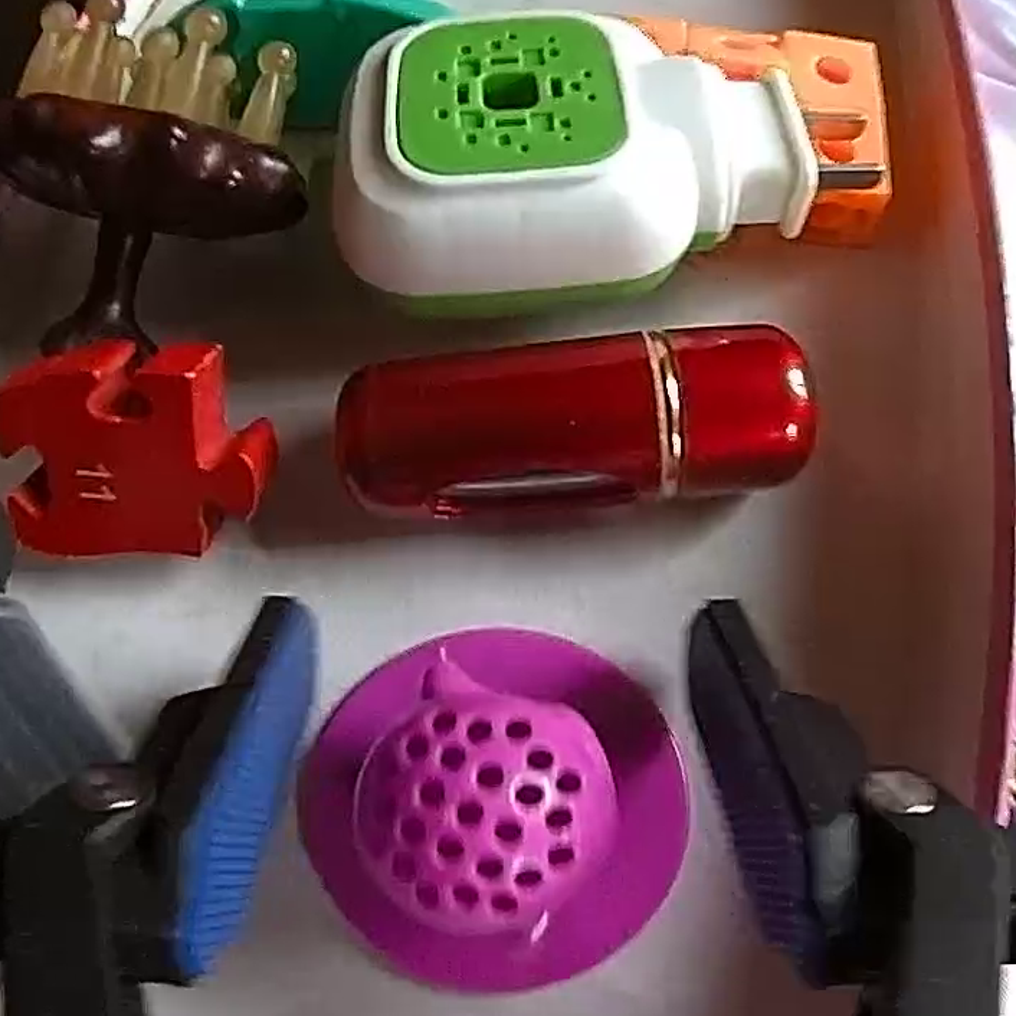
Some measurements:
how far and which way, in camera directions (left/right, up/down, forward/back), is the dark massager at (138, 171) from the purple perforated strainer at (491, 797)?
54 millimeters left, then 79 millimeters up, then 32 millimeters forward

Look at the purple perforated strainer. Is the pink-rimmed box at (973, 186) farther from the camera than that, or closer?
farther

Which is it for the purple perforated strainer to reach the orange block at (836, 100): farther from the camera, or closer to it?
farther

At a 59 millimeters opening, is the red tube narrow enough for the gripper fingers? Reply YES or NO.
YES

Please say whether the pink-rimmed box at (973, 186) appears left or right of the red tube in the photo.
right

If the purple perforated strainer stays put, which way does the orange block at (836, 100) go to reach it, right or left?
left

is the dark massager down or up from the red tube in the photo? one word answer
up

